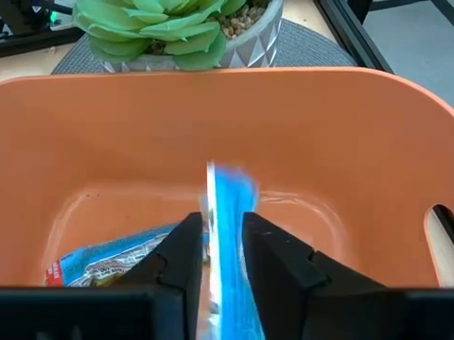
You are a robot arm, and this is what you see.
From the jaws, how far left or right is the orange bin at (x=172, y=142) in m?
left by 0.025 m
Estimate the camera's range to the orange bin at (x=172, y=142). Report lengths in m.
0.204 m
